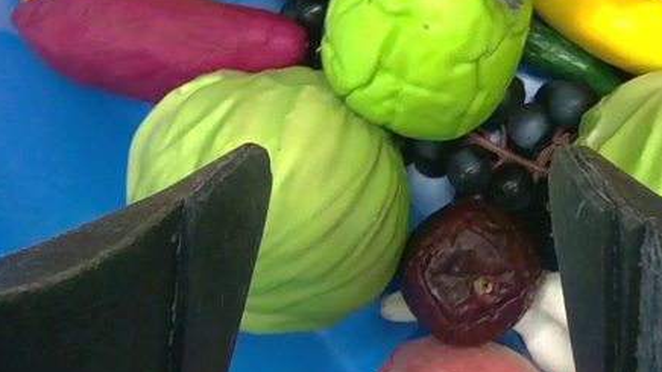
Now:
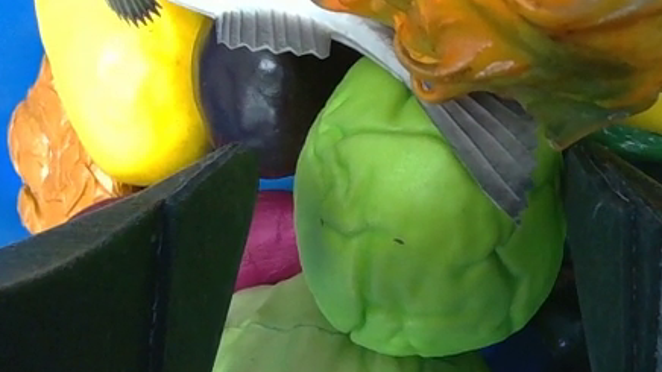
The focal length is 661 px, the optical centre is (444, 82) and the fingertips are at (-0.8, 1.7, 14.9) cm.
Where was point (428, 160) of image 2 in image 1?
out of view
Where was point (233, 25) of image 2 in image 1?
out of view
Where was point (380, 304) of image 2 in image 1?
[391, 68]
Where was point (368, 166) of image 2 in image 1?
out of view
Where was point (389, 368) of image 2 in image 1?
[363, 132]
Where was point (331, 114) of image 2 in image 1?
out of view
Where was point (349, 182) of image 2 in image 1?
out of view
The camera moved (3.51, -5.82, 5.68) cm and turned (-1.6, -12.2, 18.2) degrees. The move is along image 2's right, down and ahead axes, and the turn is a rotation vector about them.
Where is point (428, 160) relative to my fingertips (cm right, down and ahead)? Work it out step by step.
Same point in image 1: out of view, so can't triangulate
Depth ≈ 13.0 cm
Right of the camera = (x − centre x) × depth ÷ focal length = (428 − 444) × 13.0 ÷ 661 = -0.3 cm
Down from the camera = (y − centre y) × depth ÷ focal length = (160 − 82) × 13.0 ÷ 661 = 1.5 cm
From the fingertips = (right, down, depth) − fingertips = (-0.3, 1.5, 13.0) − (-0.8, 1.7, 14.9) = (0.5, -0.2, -1.9) cm
Between the fingers? maybe
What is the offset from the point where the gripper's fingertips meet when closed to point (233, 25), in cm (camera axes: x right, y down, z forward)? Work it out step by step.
Same point in image 1: out of view, so can't triangulate
Depth ≈ 14.7 cm
Right of the camera = (x − centre x) × depth ÷ focal length = (233 − 444) × 14.7 ÷ 661 = -4.7 cm
Down from the camera = (y − centre y) × depth ÷ focal length = (25 − 82) × 14.7 ÷ 661 = -1.3 cm
From the fingertips = (right, down, depth) − fingertips = (-4.7, -1.3, 14.7) − (-0.8, 1.7, 14.9) = (-3.9, -3.0, -0.2) cm
Between the fingers? no
